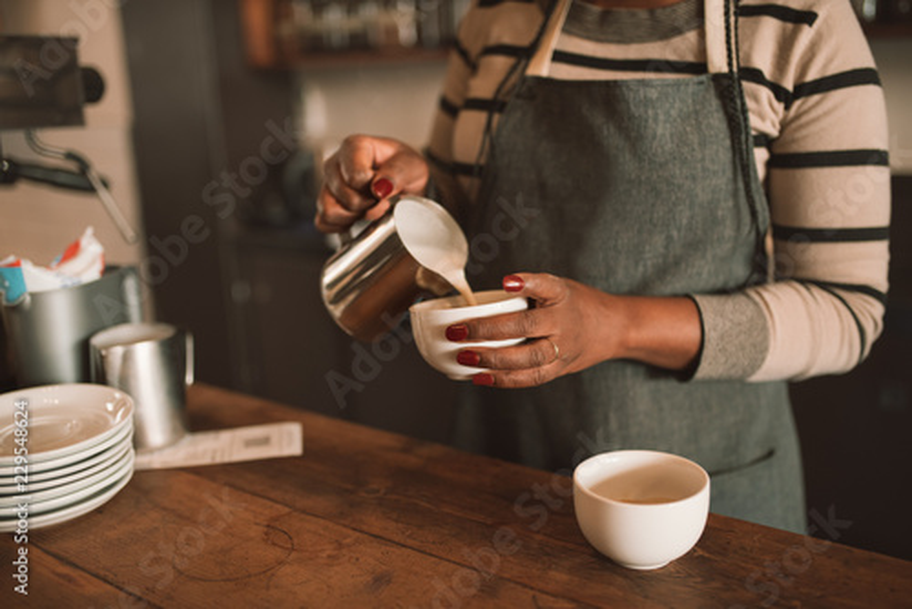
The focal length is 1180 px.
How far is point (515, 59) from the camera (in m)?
1.15
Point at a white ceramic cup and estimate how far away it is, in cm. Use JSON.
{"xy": [641, 505], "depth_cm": 79.4}
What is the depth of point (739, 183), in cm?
104.0
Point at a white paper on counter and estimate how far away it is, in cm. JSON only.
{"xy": [227, 447], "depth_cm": 102.6}
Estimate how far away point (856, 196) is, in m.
0.99
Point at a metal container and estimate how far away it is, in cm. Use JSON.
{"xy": [380, 276], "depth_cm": 100.0}
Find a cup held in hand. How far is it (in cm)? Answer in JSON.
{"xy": [455, 314], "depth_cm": 88.3}
